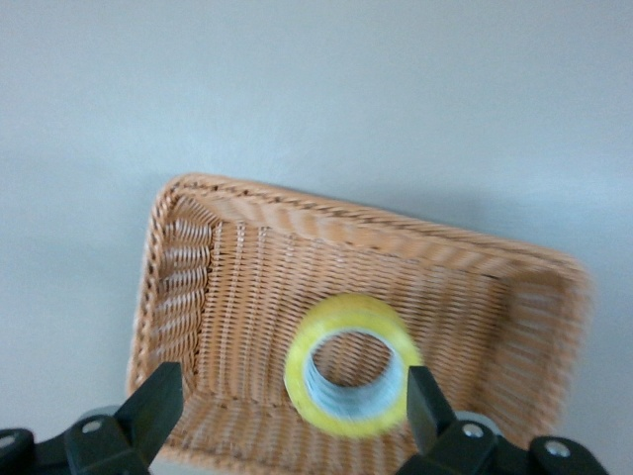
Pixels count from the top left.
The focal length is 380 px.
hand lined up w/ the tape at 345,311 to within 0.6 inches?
No

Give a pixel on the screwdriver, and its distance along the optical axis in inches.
Can't see any screwdriver

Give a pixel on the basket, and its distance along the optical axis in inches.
198,297, 14.2 inches

